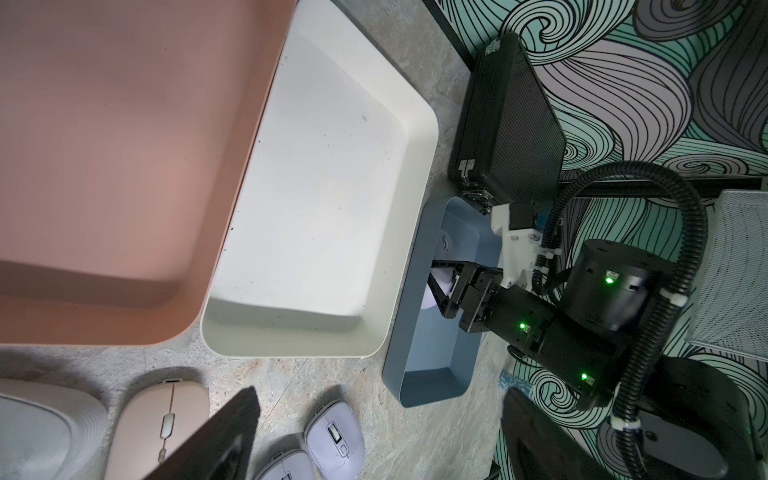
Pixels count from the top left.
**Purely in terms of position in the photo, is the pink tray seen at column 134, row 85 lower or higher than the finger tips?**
Higher.

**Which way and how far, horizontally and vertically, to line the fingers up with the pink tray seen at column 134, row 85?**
158 mm left, 96 mm up.

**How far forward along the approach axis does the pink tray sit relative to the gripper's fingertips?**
136 mm.

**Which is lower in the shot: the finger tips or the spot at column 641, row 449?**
The spot at column 641, row 449.

